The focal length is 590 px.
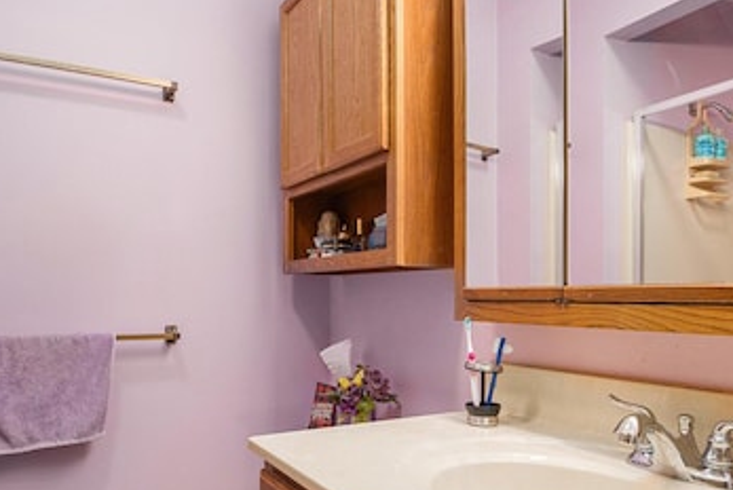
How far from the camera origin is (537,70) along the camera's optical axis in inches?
46.6

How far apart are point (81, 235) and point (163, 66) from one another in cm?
57

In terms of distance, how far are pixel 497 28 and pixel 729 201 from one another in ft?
1.94

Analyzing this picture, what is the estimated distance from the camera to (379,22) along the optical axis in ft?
4.41

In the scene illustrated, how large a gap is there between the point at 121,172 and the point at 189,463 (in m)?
0.89

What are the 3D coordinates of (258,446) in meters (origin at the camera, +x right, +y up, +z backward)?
(-0.20, -0.37, -1.03)

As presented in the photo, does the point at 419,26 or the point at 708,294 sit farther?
the point at 419,26

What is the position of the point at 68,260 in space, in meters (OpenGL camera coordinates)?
(-0.84, -0.05, -1.58)

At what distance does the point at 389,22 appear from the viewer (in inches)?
52.8

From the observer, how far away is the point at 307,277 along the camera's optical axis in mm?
1980

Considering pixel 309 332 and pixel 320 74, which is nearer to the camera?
pixel 320 74

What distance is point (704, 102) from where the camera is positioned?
0.92m

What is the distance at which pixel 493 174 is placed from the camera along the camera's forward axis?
1.24 metres

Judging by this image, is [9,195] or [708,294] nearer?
[708,294]

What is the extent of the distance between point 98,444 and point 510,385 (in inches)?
45.2

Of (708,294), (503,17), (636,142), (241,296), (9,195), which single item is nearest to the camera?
(708,294)

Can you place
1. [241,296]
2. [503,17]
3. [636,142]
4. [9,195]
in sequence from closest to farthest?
[636,142], [503,17], [9,195], [241,296]

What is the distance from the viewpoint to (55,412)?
4.82 ft

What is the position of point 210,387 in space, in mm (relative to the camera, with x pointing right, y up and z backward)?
(-491, -447, -1764)

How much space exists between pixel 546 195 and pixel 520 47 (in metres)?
0.31

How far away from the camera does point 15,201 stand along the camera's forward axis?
1.53 metres

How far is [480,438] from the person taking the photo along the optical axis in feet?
3.57

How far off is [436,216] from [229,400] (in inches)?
36.5
